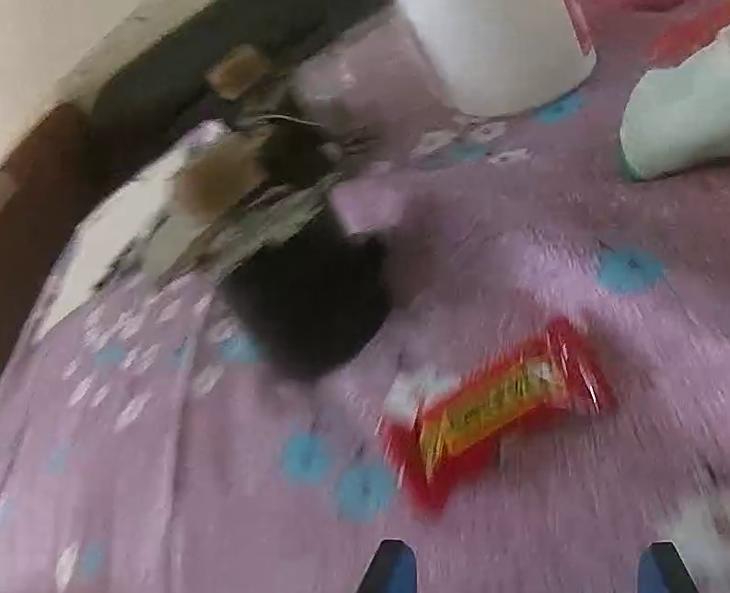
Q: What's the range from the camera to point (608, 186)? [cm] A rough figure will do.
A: Approximately 19cm.
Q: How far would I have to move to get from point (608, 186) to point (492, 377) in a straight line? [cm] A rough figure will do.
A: Roughly 9cm.
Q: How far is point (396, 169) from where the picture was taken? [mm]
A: 279mm or so.
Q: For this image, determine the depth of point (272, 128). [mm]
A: Maybe 300mm.
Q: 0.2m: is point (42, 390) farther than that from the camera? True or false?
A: True
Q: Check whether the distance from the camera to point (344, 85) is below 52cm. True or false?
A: True
